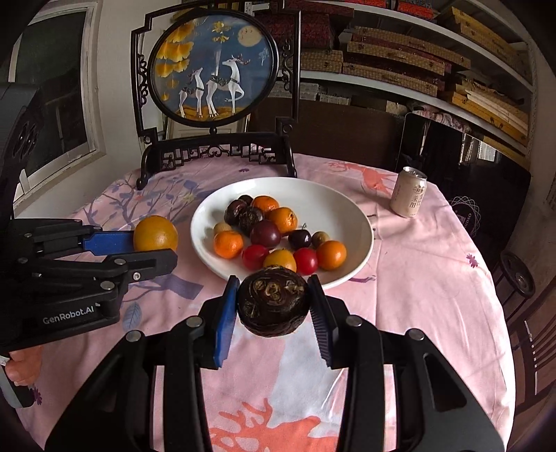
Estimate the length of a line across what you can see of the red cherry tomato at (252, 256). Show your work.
Real size ~ 3.1 cm
Endpoints: (247, 268), (259, 244)
Size in the image = sqrt((259 - 247)**2 + (268 - 244)**2) = 27 px
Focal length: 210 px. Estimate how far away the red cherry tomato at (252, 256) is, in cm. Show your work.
Distance = focal length * real size / size in the image = 210 * 3.1 / 27 = 24.1 cm
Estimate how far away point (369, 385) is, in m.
0.045
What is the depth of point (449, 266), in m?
0.252
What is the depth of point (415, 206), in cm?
35.5
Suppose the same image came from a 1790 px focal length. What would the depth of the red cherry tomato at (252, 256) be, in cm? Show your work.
Distance = focal length * real size / size in the image = 1790 * 3.1 / 27 = 205.5 cm
